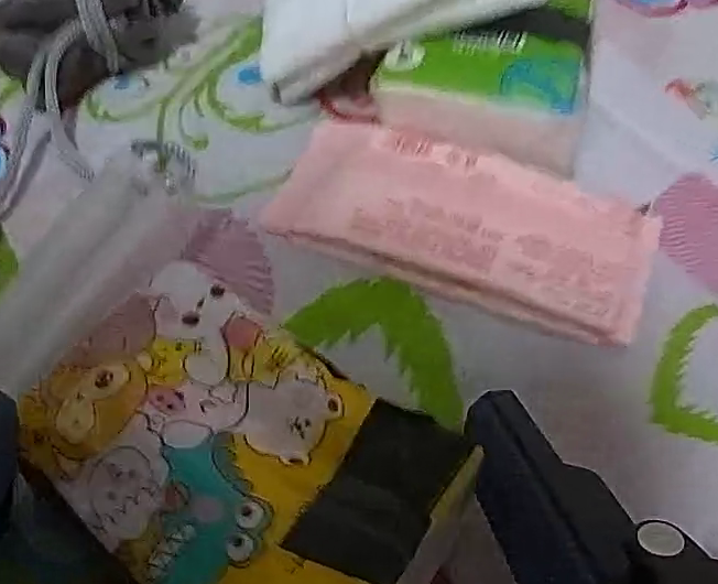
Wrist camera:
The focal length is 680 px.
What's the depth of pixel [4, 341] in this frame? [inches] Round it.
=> About 6 in from the camera.
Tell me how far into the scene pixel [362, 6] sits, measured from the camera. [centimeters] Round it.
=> The camera is 17 cm from pixel [362, 6].
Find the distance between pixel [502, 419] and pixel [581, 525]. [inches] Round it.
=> Just about 1 in.
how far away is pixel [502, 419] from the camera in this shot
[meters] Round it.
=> It's roughly 0.11 m from the lens.
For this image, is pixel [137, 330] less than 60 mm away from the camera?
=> nope
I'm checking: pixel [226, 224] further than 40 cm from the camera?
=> nope
